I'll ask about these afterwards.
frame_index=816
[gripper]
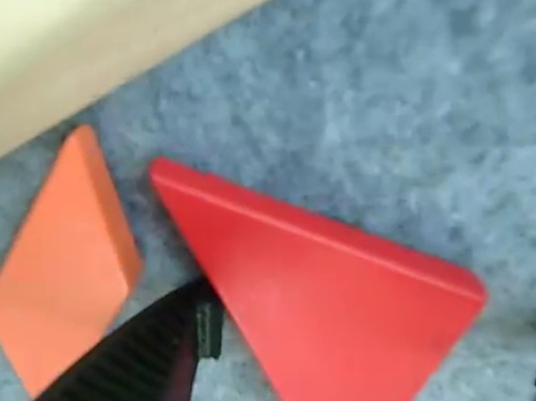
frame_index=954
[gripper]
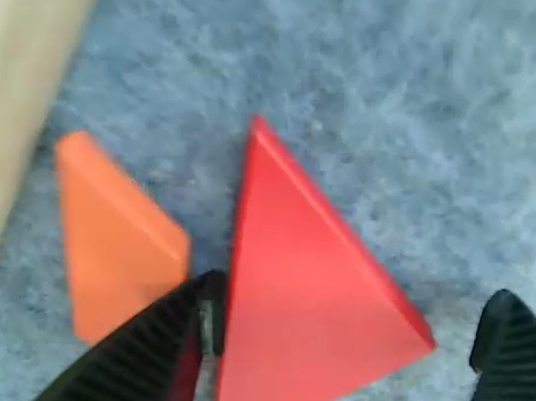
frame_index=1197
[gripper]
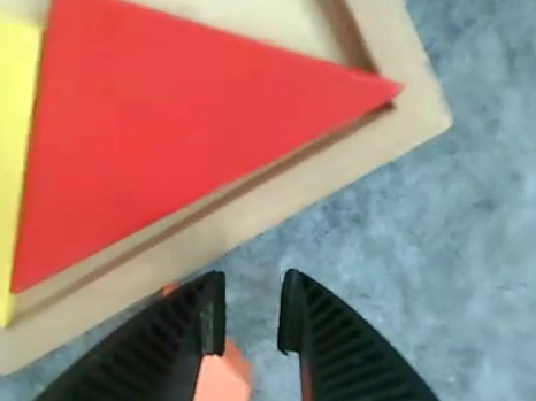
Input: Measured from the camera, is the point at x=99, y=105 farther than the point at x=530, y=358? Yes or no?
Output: No.
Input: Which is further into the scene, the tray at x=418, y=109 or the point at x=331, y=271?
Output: The point at x=331, y=271.
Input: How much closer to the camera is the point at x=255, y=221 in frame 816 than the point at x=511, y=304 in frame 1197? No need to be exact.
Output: 0.04 m.
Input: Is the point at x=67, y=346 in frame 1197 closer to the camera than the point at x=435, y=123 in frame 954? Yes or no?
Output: No.
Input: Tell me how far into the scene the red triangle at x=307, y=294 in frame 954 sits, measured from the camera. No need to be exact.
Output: Approx. 0.11 m.
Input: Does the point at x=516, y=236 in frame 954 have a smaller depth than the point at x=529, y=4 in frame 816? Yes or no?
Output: No.
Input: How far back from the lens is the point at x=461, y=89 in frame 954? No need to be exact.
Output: Approx. 0.10 m.
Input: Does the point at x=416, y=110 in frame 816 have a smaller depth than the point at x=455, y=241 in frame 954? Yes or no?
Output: Yes.
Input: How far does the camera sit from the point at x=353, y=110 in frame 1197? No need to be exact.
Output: Approx. 0.11 m.
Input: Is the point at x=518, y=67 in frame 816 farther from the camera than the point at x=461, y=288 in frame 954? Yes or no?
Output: No.
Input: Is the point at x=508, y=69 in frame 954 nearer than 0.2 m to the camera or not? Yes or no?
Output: Yes.
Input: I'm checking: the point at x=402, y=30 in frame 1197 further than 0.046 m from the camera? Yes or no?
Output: Yes.
